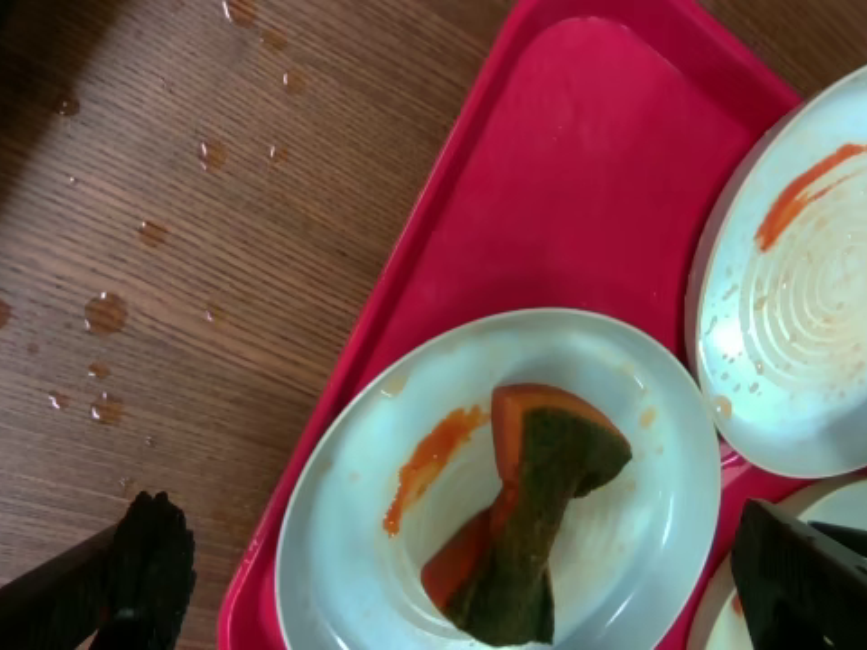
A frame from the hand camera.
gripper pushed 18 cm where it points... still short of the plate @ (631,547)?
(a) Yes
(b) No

(b)

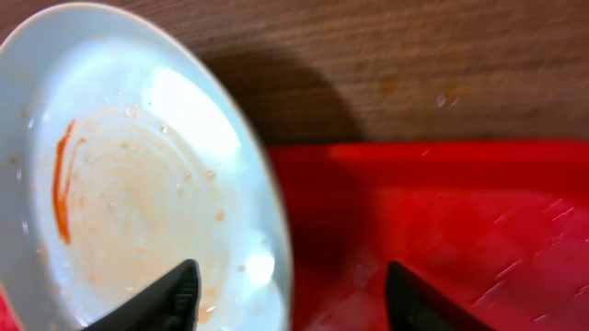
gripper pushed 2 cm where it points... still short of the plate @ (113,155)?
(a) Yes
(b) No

(a)

